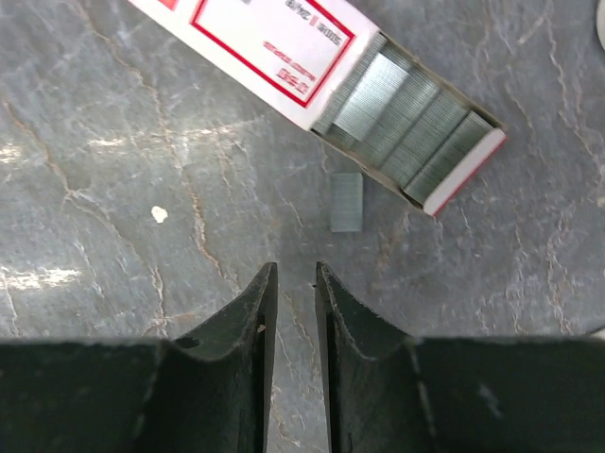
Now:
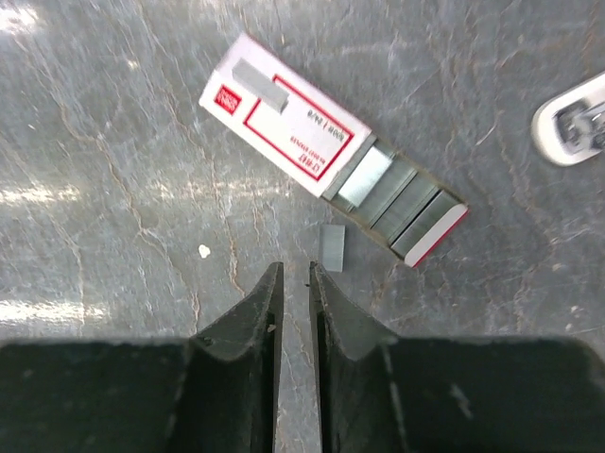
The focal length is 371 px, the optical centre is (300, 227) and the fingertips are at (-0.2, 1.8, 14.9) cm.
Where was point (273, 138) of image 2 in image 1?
[239, 45]
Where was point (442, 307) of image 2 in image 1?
[463, 259]
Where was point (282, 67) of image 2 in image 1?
out of view
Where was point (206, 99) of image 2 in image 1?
out of view
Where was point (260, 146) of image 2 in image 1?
[220, 59]
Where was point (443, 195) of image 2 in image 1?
[473, 119]
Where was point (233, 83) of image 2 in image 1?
out of view
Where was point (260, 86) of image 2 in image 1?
out of view
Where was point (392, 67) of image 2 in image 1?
out of view
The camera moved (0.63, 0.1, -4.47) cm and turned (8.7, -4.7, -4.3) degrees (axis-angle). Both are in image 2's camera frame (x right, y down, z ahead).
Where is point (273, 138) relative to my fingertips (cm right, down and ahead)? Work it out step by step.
Same point in image 1: (239, 45)
Lens distortion: small
With the camera's turn undone = (239, 45) rotated by (-8.7, 4.7, 4.3) degrees = (283, 109)
Parallax in y = 109 - 138 = -29 px
Pixels from centre = 109 - 227 = -118 px
Depth = (focal length · move down - pixels from centre · move ahead) / parallax = (371 · 0.1 - (-118) · (-4.47)) / (-29) = (37.1 - 527.46) / (-29) = -490.36 / (-29) = 16.9 cm
Right of the camera = (x - centre x) · depth / focal length = (273 - 300) · 16.9 / 371 = -1.2 cm
Down from the camera = (y - centre y) · depth / focal length = (138 - 227) · 16.9 / 371 = -4.1 cm
Offset = (right, down, depth) - fingertips = (-1.2, -4.1, 16.9) - (-0.2, 1.8, 14.9) = (-1.0, -5.9, 2.0) cm
Between the fingers? no
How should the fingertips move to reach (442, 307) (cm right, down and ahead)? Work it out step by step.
Same point in image 1: (463, 259)
Lens distortion: small
With the camera's turn undone = (463, 259) rotated by (-8.7, 4.7, 4.3) degrees = (501, 334)
Parallax in x = 501 - 442 = 59 px
Pixels from centre = 501 - 300 = 201 px
Depth = (focal length · move right - pixels from centre · move ahead) / parallax = (371 · 0.63 - 201 · (-4.47)) / 59 = (233.73 - (-898.47)) / 59 = 1132.2 / 59 = 19.2 cm
Right of the camera = (x - centre x) · depth / focal length = (442 - 300) · 19.2 / 371 = 7.3 cm
Down from the camera = (y - centre y) · depth / focal length = (307 - 227) · 19.2 / 371 = 4.1 cm
Offset = (right, down, depth) - fingertips = (7.3, 4.1, 19.2) - (-0.2, 1.8, 14.9) = (7.5, 2.3, 4.3) cm
Between the fingers? no
